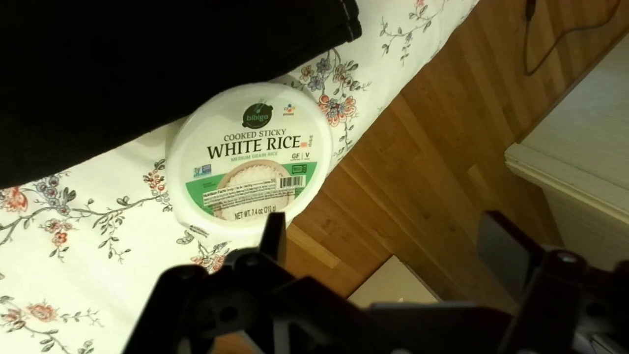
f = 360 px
The distance from the camera to the black bag at (122, 73) is 21.3 centimetres.
The point at (577, 211) lies at roughly 175.7 centimetres from the camera.
For the white bowl at (251, 157) versus the point at (501, 56), the deeper object is the point at (501, 56).
From the camera's viewpoint, the farther of the point at (329, 124) and the point at (404, 114) is the point at (404, 114).
From the camera's viewpoint, the closer of the point at (355, 188) and the bed at (83, 256) is the bed at (83, 256).
The camera depth at the point at (60, 227) is 27.1 centimetres.
